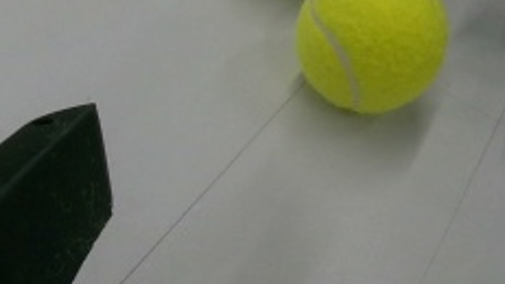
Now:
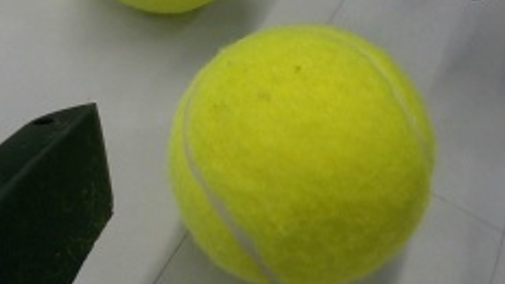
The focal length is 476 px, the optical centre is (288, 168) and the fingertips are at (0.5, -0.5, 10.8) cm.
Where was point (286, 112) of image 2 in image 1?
out of view
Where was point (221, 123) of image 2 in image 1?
out of view
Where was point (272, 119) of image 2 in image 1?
out of view
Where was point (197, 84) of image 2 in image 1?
out of view
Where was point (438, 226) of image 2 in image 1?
[452, 112]
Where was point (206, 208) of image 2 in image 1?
[323, 40]
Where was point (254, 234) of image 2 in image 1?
[348, 48]
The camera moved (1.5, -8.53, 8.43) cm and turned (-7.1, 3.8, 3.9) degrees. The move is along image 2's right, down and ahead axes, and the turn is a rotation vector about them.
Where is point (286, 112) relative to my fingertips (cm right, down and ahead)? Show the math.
Same point in image 1: out of view, so can't triangulate
Depth ≈ 9.3 cm
Right of the camera = (x - centre x) · depth / focal length = (286 - 288) · 9.3 / 476 = 0.0 cm
Down from the camera = (y - centre y) · depth / focal length = (112 - 168) · 9.3 / 476 = -1.1 cm
From the fingertips = (right, down, depth) - fingertips = (0.0, -1.1, 9.3) - (0.5, -0.5, 10.8) = (-0.5, -0.6, -1.5) cm
Would the fingertips close on that exact spot? maybe
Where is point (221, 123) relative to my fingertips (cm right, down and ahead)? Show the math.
Same point in image 1: out of view, so can't triangulate
Depth ≈ 9.6 cm
Right of the camera = (x - centre x) · depth / focal length = (221 - 288) · 9.6 / 476 = -1.4 cm
Down from the camera = (y - centre y) · depth / focal length = (123 - 168) · 9.6 / 476 = -0.9 cm
From the fingertips = (right, down, depth) - fingertips = (-1.4, -0.9, 9.6) - (0.5, -0.5, 10.8) = (-1.9, -0.4, -1.2) cm
Would the fingertips close on that exact spot? yes
